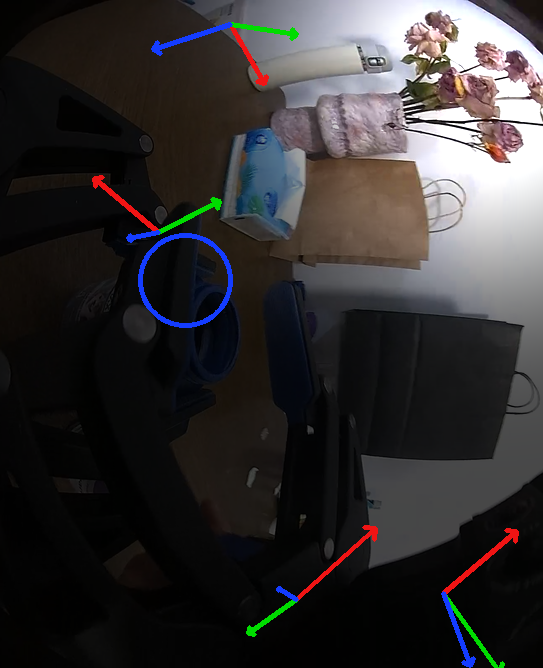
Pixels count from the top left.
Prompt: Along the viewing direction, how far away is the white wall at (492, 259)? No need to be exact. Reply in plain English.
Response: The distance between the lens and the white wall at (492, 259) is 35 centimeters.

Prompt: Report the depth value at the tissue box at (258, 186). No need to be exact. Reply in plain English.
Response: From the lens, the tissue box at (258, 186) is about 26 centimeters away.

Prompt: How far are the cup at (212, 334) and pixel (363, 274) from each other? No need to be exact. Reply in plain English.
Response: The distance separating the cup at (212, 334) and pixel (363, 274) is roughly 42 centimeters.

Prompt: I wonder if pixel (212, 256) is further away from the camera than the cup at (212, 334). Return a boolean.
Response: true

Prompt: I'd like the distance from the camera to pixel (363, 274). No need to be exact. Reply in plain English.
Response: Seen from the camera, pixel (363, 274) lies at a depth of 47 centimeters.

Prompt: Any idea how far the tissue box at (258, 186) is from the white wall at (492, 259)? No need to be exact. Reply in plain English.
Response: The tissue box at (258, 186) and the white wall at (492, 259) sit about 44 centimeters from each other.

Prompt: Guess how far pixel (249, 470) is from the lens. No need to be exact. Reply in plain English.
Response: From the look of it, pixel (249, 470) is 41 centimeters from the camera.

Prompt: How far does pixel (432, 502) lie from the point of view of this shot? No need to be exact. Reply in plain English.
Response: In camera coordinates, pixel (432, 502) has a depth of 50 centimeters.

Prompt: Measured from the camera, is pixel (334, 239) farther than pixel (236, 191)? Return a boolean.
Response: true

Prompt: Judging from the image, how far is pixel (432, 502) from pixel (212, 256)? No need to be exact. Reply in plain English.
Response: From pixel (432, 502) to pixel (212, 256) it is 79 centimeters.

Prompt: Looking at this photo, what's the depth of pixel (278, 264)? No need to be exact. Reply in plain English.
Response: Measured from the camera, pixel (278, 264) is 45 centimeters away.

